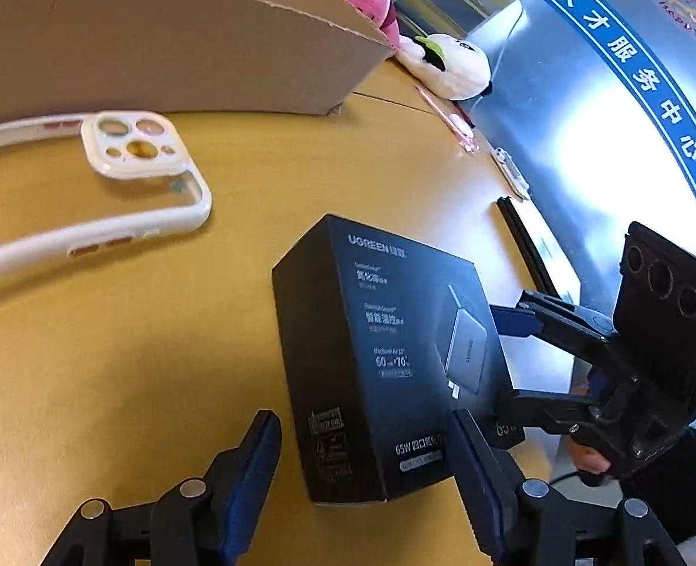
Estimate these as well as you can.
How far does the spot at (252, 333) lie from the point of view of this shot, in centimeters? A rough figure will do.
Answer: 14 cm
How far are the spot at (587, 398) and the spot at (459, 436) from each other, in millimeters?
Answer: 89 mm
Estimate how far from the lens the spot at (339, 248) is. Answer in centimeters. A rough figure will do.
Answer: 12 cm
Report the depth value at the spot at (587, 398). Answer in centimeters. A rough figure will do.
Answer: 14 cm
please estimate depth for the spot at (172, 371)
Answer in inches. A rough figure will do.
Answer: 4 in
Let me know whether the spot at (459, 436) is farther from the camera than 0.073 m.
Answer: Yes
